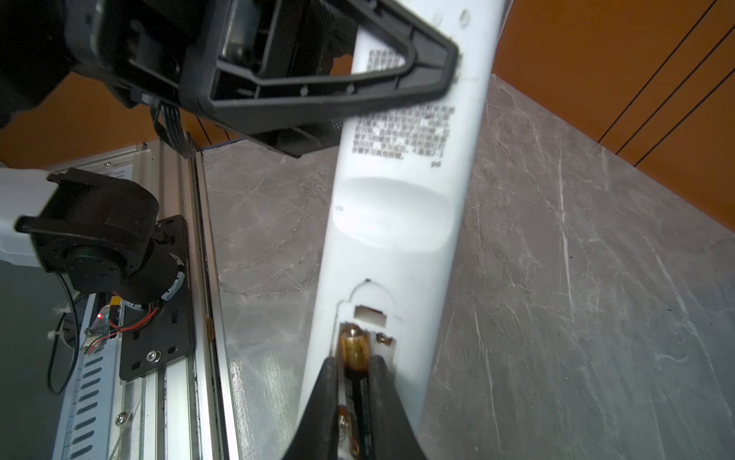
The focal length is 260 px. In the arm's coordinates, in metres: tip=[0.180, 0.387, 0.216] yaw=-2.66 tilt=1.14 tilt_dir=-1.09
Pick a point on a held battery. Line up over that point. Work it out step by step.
Held battery: pixel (353, 343)
Going straight down, the gripper lands at: (355, 369)
Offset right in the image ≈ 0.000 m
Offset up in the image ≈ 0.006 m
Image right, in the arm's axes = (cos(yaw), sin(yaw)) = (cos(-2.66), sin(-2.66)) = (-0.886, -0.463)
Image up, in the arm's axes = (-sin(yaw), cos(yaw)) = (0.463, -0.886)
Move = offset right · image right + offset up · image up = 0.000 · (-0.886, -0.463) + 0.006 · (0.463, -0.886) = (0.003, -0.005) m
Goal = tip + move = (0.180, 0.387) + (0.003, -0.005) = (0.183, 0.382) m
Distance to move = √(0.003² + (-0.005)²) = 0.006 m
Lined up to begin with (within 0.02 m)? 0.006 < 0.02, so yes
